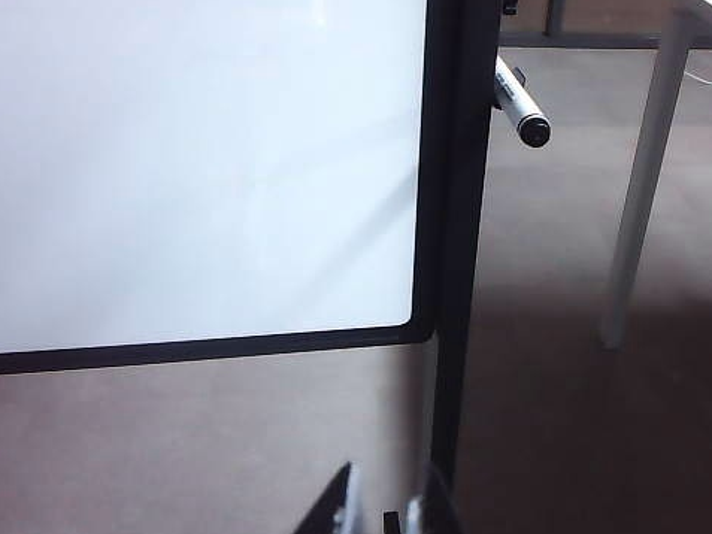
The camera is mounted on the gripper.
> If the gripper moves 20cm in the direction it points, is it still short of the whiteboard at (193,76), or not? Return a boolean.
True
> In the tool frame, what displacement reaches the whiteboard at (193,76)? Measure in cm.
13cm to the left, 4cm down, 27cm forward.
